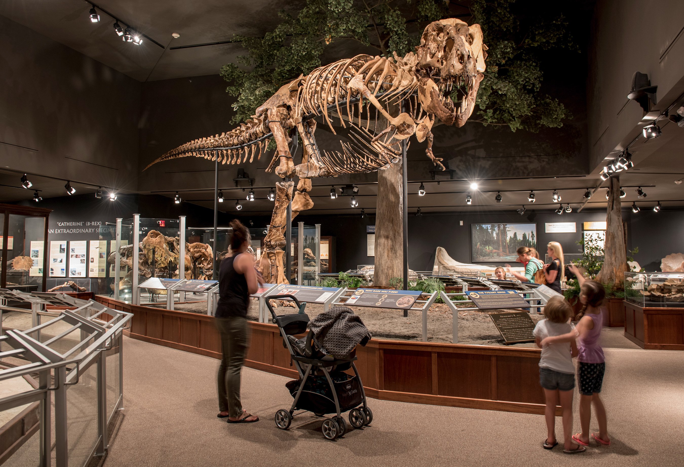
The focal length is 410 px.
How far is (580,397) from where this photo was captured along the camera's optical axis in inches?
112

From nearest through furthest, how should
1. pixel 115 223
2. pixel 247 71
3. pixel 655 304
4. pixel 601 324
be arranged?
pixel 601 324 → pixel 655 304 → pixel 115 223 → pixel 247 71

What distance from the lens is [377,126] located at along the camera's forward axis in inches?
330

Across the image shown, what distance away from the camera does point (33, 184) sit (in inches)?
403

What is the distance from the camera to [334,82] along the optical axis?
5.85m

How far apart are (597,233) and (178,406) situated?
45.6ft

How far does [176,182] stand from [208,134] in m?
1.65

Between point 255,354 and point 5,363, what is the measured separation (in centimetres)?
239

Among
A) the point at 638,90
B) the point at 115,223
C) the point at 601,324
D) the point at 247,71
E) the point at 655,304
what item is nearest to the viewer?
the point at 601,324

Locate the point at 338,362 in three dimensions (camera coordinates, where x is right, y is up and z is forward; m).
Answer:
(-0.03, -0.95, 3.05)

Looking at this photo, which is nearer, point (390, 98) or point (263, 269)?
point (390, 98)

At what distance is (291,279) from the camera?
7.35m

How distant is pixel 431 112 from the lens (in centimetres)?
491

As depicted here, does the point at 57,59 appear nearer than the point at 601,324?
No

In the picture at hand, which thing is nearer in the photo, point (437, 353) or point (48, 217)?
point (437, 353)

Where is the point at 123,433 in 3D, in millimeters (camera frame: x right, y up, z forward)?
(-1658, -1515, 3145)

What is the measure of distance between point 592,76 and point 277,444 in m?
9.17

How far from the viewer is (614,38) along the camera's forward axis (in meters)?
6.80

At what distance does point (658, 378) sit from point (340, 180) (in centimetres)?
753

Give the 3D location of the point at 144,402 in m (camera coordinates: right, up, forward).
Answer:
(-1.83, -1.56, 3.83)

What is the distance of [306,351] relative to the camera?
3.14 m

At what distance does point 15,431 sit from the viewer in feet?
6.69

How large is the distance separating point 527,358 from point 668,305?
3849 millimetres
